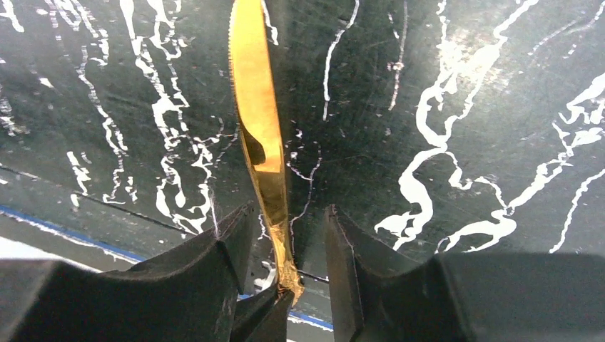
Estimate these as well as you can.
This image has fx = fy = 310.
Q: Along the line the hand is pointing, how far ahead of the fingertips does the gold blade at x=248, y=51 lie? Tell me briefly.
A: The axial distance from the jaws to the gold blade at x=248, y=51 is 38 mm.
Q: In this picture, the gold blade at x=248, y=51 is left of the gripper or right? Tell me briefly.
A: To reach the gold blade at x=248, y=51, the hand has to go left.
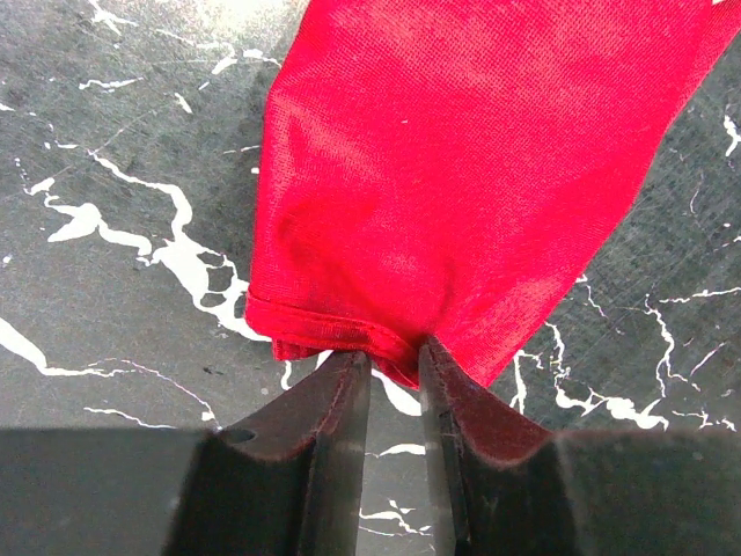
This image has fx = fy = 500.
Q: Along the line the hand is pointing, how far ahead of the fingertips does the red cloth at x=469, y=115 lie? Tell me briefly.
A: The axial distance from the jaws to the red cloth at x=469, y=115 is 18 mm.
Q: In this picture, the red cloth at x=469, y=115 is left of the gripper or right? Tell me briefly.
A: To reach the red cloth at x=469, y=115, the hand has to go right.
